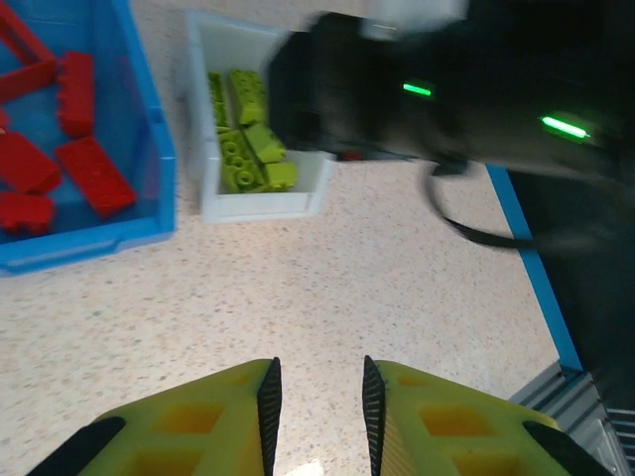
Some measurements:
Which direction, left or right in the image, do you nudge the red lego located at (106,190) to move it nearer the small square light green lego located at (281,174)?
right

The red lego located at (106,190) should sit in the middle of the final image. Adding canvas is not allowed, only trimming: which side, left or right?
right

